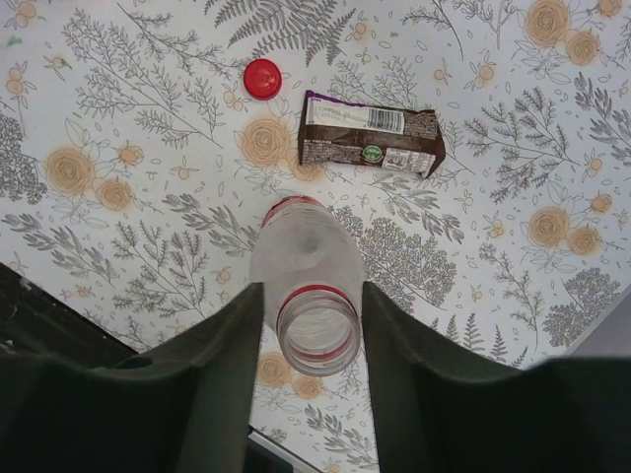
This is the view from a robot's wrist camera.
From where the camera sits, does pixel (300, 400) lie nearer than pixel (305, 342)?
A: Yes
B: No
B
Pixel (93, 16) from pixel (305, 342), distance?
A: 570 millimeters
B: 180 millimeters
C: 321 millimeters
C
Work out how far pixel (244, 208) is from the camera's viewpoint.
A: 214 millimeters
B: 936 millimeters
C: 350 millimeters
D: 572 millimeters
C
Guess how far pixel (491, 139) is from the lens.
A: 522 millimeters
B: 350 millimeters
B
From the camera, how far is pixel (49, 172)?
A: 762 millimeters
B: 333 millimeters
C: 504 millimeters
D: 1152 millimeters
B
How far from the camera would you say pixel (93, 16) is?
A: 577 millimeters
B: 166 millimeters
C: 310 millimeters
D: 89 millimeters
C
How far does pixel (300, 400) sit from pixel (491, 139)?
A: 157 millimeters
B: 79 millimeters
C: 313 millimeters
D: 624 millimeters
C
